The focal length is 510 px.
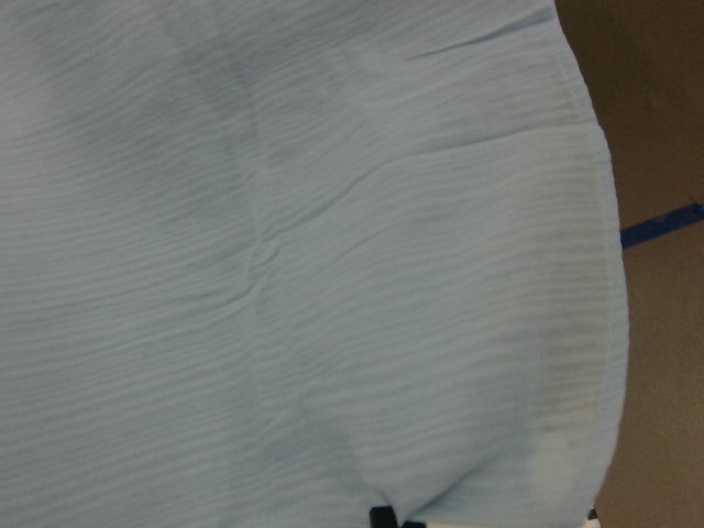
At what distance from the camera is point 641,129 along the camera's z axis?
25.6 centimetres

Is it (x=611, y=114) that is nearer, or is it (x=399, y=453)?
(x=399, y=453)

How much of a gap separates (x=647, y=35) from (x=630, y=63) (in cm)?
1.4

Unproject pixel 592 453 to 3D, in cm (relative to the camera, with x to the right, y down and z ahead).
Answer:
(9.3, 7.5, 19.9)

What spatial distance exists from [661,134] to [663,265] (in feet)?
0.218

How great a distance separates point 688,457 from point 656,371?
4.9 centimetres

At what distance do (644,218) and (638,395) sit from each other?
0.312ft

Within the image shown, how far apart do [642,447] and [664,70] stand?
196mm

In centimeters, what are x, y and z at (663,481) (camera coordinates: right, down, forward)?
(16.7, 11.8, 27.2)

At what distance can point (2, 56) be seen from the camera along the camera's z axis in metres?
0.288

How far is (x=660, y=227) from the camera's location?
260 millimetres

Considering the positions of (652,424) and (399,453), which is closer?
(399,453)

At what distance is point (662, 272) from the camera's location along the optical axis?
26.3cm

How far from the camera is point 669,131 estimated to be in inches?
10.01

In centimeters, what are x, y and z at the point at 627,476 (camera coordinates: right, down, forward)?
(14.9, 11.7, 27.6)

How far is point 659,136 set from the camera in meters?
0.255

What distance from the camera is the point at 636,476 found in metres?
0.275

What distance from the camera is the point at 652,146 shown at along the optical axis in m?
0.257

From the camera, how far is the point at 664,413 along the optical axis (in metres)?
0.271
